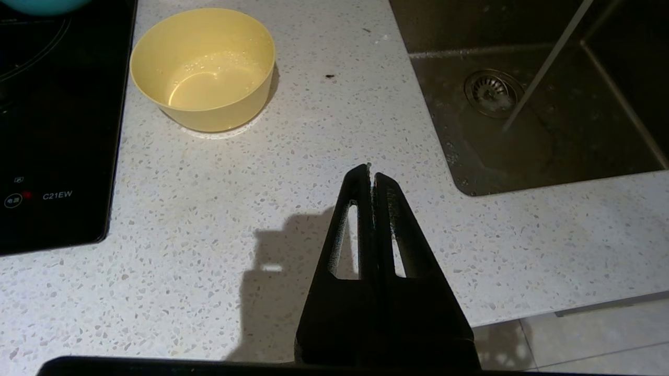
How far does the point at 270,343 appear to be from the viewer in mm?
244

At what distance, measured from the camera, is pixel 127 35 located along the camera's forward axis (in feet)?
1.16

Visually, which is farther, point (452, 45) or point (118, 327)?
point (452, 45)

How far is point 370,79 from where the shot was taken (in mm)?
354

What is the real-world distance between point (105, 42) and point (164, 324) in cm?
29.5

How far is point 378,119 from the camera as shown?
0.33 m

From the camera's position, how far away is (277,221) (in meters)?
0.29

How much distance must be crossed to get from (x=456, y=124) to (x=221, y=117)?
0.44 meters

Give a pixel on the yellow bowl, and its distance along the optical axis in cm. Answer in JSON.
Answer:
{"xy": [202, 68], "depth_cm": 34.8}

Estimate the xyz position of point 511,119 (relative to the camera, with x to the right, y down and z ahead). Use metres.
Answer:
(0.310, -0.137, 0.611)

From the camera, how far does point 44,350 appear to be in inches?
9.28

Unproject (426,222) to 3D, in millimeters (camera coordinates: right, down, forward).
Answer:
(76, 22, 294)

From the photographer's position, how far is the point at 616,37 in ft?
2.09

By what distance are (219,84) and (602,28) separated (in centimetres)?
73.5

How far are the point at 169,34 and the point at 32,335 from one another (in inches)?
10.85

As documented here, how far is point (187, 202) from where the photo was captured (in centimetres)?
28.8

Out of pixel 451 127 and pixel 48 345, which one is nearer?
pixel 48 345

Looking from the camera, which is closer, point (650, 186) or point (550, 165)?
point (650, 186)
